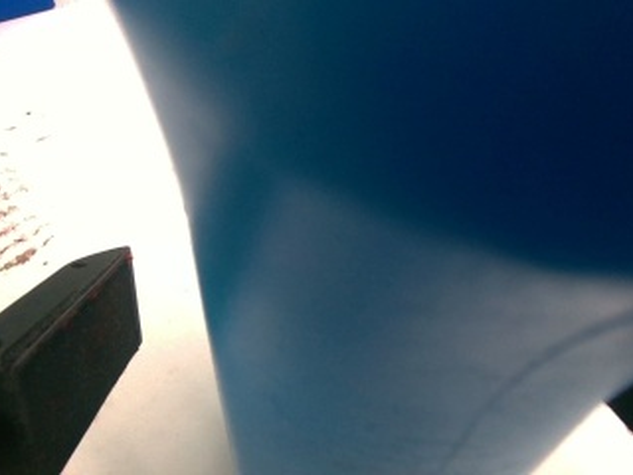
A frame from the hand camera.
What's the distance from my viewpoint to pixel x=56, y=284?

75 mm

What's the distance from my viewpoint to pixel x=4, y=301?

177 mm

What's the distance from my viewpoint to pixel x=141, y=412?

153 mm

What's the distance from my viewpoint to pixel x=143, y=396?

157 mm

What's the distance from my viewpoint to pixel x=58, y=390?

66 mm

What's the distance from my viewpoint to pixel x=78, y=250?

198 mm

